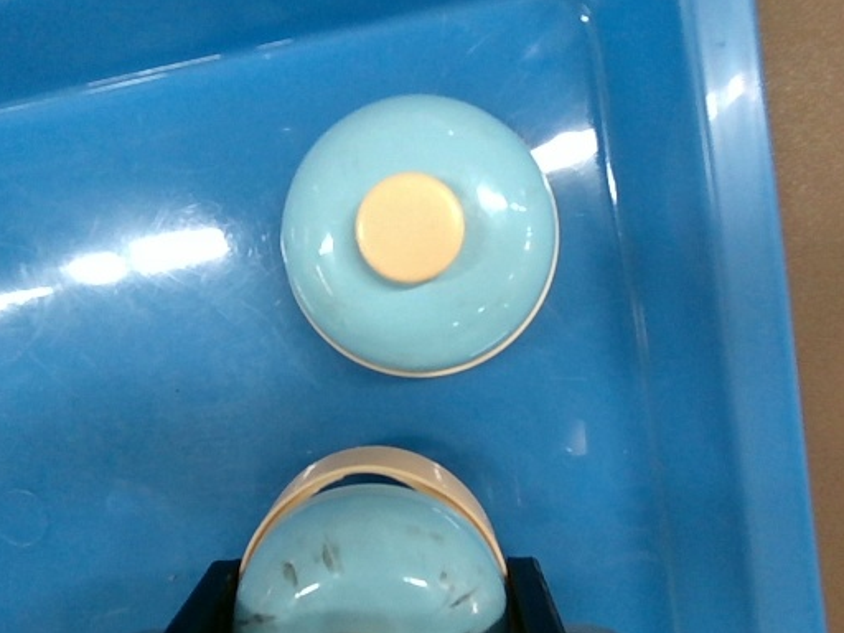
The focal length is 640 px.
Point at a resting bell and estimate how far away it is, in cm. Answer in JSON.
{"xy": [422, 236], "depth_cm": 11.5}
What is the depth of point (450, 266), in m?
0.120
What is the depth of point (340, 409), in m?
0.165
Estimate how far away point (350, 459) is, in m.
0.145
